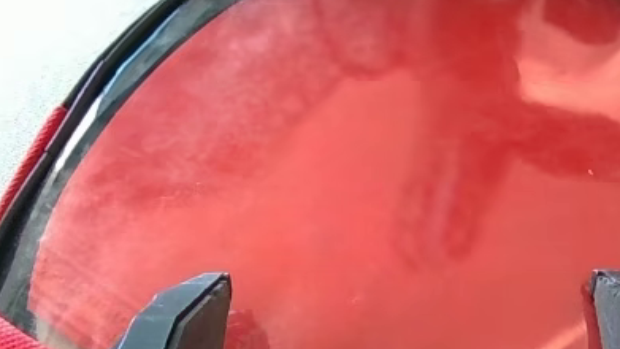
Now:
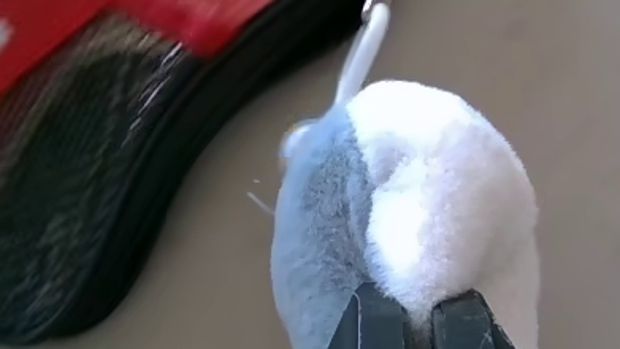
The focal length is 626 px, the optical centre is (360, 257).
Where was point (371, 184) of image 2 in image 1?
out of view
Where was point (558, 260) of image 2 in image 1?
out of view
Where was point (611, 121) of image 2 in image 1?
out of view
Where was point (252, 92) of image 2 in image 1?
out of view
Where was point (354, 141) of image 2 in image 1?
out of view
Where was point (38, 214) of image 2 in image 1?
out of view
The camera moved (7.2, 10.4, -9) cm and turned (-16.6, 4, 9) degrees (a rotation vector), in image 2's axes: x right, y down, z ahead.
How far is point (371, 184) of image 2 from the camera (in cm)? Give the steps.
Same point in image 1: out of view, so can't triangulate
Estimated depth ≈ 12.2 cm
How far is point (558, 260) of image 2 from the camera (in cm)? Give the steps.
Same point in image 1: out of view, so can't triangulate
Estimated depth ≈ 19.4 cm
